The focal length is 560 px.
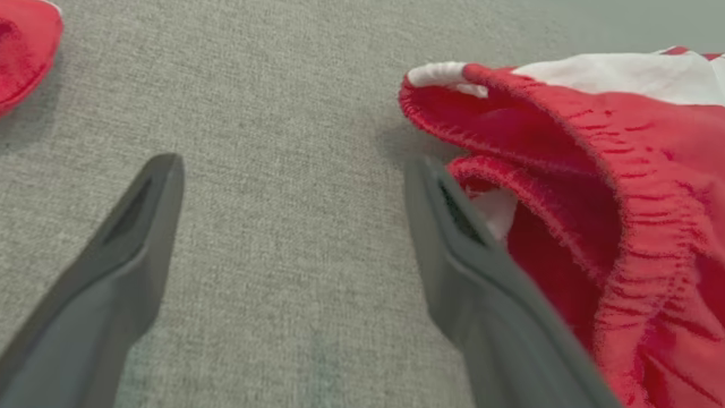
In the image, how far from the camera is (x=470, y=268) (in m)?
0.083

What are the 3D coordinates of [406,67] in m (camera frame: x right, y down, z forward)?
(0.018, -0.058, 0.234)

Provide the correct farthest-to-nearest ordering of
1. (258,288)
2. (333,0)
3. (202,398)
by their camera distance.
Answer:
(333,0)
(258,288)
(202,398)

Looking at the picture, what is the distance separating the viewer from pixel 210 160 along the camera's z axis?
0.533 ft

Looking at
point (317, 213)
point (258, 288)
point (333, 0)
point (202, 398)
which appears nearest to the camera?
point (202, 398)

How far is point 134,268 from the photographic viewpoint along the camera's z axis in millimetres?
78

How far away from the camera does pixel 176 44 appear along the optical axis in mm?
183

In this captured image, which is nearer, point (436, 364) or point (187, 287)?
point (187, 287)

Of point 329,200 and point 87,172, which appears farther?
point 329,200

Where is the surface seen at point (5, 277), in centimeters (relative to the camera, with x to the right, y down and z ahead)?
(-8.2, 1.8, 11.9)

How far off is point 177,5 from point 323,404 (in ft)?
0.486

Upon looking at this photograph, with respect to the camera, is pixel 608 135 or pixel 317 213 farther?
pixel 317 213

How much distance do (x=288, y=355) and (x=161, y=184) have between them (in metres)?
0.067

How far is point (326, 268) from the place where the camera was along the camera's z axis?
16.1cm

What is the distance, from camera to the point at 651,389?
15.8 cm

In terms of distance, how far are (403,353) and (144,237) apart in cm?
9.4

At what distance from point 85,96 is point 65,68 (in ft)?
0.043

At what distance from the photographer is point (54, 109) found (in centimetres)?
14.8

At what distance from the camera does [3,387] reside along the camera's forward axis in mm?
59

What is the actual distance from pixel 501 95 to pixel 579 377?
12.1cm

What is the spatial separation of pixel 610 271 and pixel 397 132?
0.087 meters

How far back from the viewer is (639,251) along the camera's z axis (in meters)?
0.134

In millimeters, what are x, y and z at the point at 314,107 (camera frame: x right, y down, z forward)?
(-17, -35, 195)
